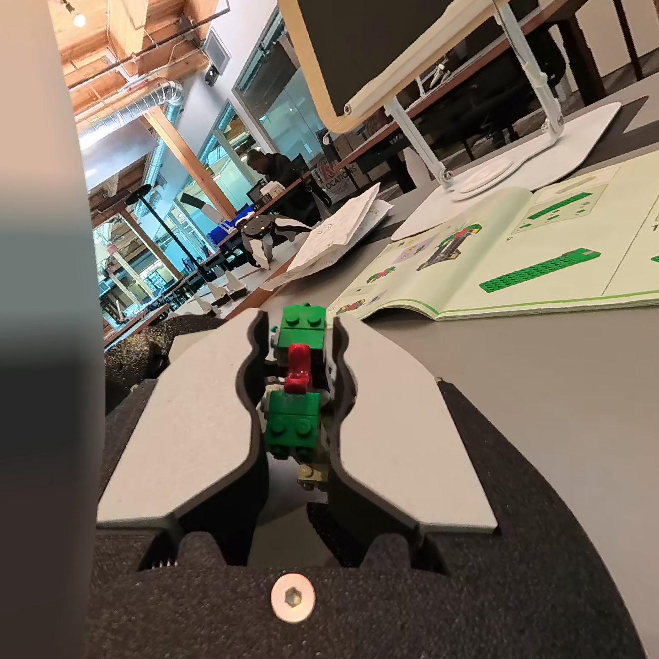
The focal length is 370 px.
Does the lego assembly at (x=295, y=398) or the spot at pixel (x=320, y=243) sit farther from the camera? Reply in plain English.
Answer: It would be the spot at pixel (x=320, y=243).
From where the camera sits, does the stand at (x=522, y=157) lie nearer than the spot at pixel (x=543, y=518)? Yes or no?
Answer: no
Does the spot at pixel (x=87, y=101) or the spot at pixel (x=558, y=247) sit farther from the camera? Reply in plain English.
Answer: The spot at pixel (x=87, y=101) sits farther back.
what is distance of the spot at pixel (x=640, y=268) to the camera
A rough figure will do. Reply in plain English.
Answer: Estimated at 20 centimeters.
